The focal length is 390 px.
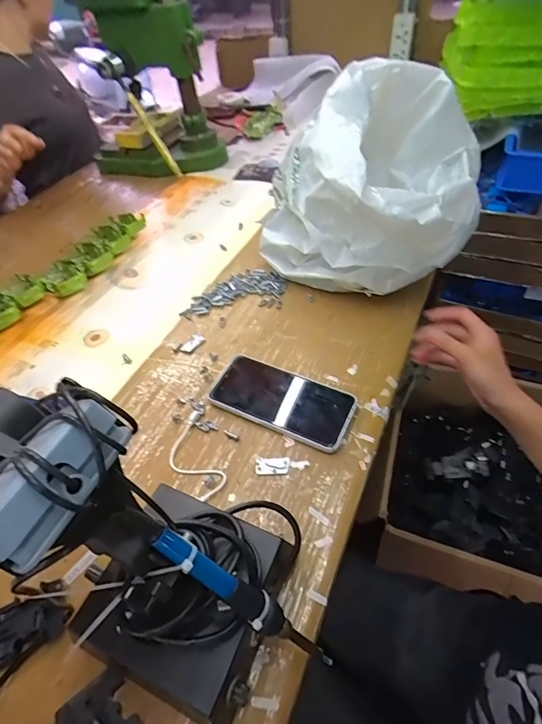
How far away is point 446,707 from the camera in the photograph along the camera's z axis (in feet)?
1.377

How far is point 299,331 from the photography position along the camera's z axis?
1.810 feet

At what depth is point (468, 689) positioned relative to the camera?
0.420 metres

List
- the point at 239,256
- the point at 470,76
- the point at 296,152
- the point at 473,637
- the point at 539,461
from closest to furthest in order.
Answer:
the point at 539,461
the point at 473,637
the point at 296,152
the point at 239,256
the point at 470,76

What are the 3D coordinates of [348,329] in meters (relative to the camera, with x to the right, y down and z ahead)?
(0.107, -0.045, 0.539)

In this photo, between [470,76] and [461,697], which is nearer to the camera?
[461,697]

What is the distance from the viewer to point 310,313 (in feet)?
1.845

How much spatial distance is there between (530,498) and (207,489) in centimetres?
72.8

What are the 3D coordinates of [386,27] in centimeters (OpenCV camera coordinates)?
(32.7, -94.5, 110.4)

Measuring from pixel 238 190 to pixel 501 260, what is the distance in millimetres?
576

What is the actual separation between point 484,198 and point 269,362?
0.677 meters

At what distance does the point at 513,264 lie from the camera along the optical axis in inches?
32.49

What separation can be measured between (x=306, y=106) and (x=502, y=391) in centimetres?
90.9

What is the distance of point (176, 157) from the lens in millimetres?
928

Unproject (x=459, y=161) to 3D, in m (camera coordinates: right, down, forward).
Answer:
(0.277, -0.294, 0.572)

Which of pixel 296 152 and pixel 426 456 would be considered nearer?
pixel 296 152

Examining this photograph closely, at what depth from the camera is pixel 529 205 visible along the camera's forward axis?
81.9 cm

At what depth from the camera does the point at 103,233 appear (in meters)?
0.733

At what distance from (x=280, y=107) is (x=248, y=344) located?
892mm

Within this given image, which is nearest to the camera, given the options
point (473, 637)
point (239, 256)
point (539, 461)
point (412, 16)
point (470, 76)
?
point (539, 461)

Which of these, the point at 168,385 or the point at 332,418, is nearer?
the point at 332,418

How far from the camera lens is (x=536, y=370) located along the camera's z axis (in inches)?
37.74

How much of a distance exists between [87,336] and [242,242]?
0.304m
